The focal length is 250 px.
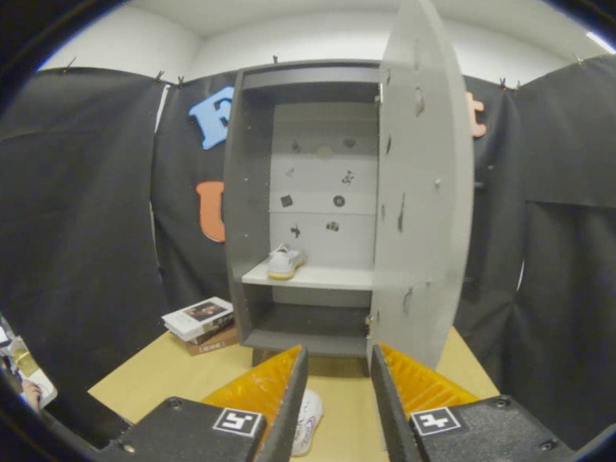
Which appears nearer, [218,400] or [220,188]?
[218,400]

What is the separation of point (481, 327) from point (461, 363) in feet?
1.351

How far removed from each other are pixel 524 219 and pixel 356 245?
0.821 meters

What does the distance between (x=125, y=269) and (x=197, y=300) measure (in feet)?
1.293

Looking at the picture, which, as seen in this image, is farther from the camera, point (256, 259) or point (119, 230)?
point (119, 230)

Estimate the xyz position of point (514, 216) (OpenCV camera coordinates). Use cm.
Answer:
(89.8, -10.0, 85.6)

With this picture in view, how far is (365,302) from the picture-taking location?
0.890 m

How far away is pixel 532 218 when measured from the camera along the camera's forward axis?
816mm

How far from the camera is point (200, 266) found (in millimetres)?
1084

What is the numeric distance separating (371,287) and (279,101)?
0.699 m

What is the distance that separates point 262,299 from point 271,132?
2.061ft

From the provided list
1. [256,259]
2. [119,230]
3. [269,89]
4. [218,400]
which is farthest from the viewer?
[119,230]

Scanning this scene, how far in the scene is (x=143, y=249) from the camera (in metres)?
1.040

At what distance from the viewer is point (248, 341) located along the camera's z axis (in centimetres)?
64.7

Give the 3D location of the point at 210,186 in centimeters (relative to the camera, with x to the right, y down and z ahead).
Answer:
(-43.0, -23.0, 105.8)

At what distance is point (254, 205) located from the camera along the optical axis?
2.240 ft

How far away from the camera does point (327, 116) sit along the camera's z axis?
759 mm

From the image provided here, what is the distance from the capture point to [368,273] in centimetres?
67.0

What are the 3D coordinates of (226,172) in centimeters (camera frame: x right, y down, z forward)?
(-17.8, -14.7, 52.4)

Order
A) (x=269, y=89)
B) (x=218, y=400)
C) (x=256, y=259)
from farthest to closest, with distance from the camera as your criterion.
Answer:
(x=256, y=259)
(x=269, y=89)
(x=218, y=400)

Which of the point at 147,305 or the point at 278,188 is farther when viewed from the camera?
the point at 147,305

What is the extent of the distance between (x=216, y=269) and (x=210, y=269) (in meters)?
0.034

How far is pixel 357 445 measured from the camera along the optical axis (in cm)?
34.5
